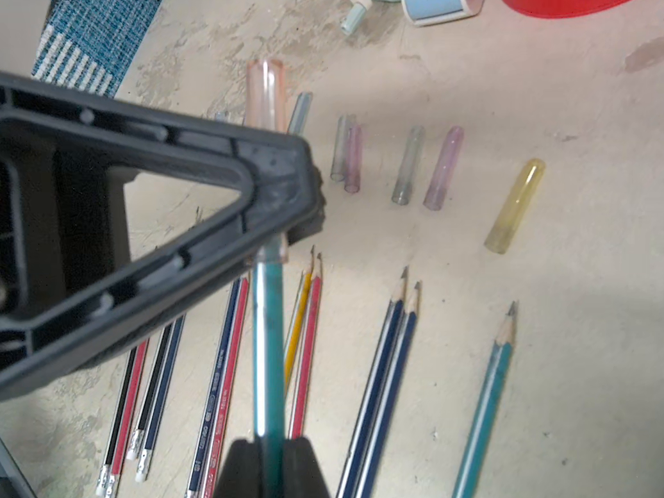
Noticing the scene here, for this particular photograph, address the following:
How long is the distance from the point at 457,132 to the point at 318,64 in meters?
0.150

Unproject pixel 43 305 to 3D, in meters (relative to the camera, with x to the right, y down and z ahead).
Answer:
(-0.064, 0.012, 0.088)

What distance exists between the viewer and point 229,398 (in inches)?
10.99

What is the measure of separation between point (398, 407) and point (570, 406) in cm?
7.3

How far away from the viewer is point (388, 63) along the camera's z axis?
31.8 centimetres

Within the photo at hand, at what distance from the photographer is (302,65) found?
0.366 m

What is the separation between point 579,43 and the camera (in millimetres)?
253

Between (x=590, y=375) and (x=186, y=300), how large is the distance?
0.174 metres

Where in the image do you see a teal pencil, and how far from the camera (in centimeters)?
[268,349], 10.8 centimeters

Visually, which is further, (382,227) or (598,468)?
(382,227)

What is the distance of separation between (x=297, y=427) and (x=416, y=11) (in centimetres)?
25.3

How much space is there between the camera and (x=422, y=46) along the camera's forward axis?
0.307 m

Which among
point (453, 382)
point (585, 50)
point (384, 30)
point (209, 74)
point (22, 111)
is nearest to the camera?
point (22, 111)

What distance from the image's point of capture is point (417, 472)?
21.6 centimetres

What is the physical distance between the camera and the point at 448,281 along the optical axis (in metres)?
0.240

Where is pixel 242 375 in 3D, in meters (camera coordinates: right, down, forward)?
(-0.060, 0.077, 0.282)

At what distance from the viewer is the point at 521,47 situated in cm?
26.9

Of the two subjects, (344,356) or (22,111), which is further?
(344,356)
